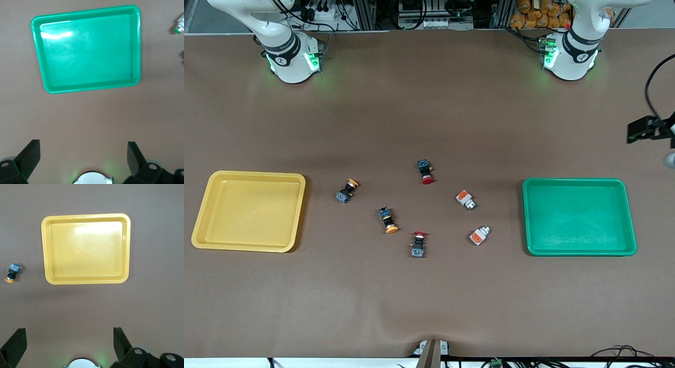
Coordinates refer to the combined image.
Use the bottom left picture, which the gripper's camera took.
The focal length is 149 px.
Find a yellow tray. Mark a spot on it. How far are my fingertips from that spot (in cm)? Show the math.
Where the fingertips would meet: at (70, 330), depth ≈ 16.4 cm
Yellow tray: at (86, 249), depth ≈ 59.3 cm
Forward = object depth - fingertip depth = 59.3 - 16.4 = 42.9 cm
Right of the fingertips ≈ 3.9 cm
Down from the fingertips ≈ -16.9 cm
Distance = sqrt(forward^2 + right^2 + down^2) = sqrt(42.9^2 + 3.9^2 + (-16.9)^2) = 46.3 cm
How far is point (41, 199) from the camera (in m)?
0.56
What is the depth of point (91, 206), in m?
0.56
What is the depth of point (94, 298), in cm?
63.8
